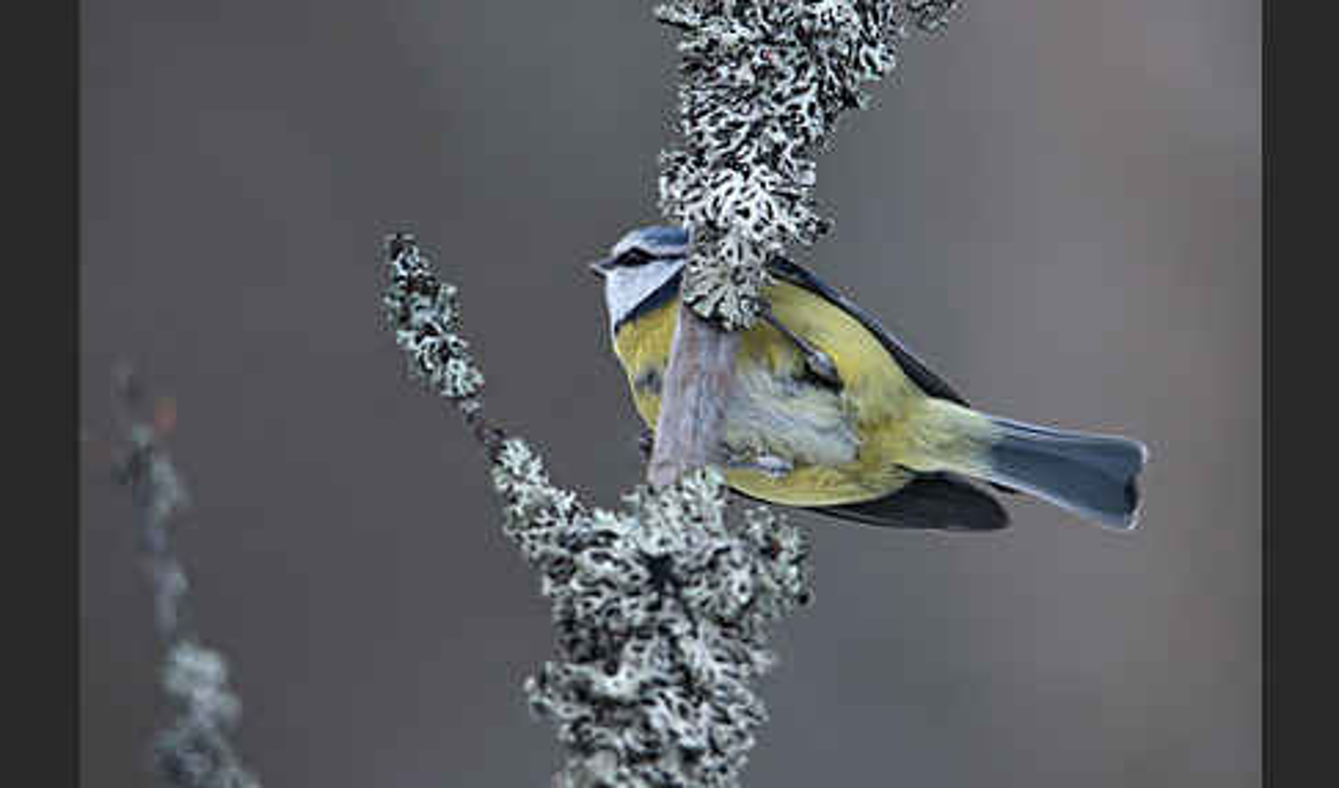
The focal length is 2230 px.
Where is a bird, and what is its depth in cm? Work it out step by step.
Location: (855, 409)
Endpoints: (590, 265), (1130, 524)
Size in the image = √((1130 - 590)² + (524 - 265)²) = 599 px
Physical size ≈ 11.2 cm
Depth = focal length · physical size / size in the image = 2230 · 11.2 / 599 = 41.7 cm
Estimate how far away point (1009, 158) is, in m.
0.564
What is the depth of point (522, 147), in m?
0.561
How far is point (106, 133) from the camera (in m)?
0.534
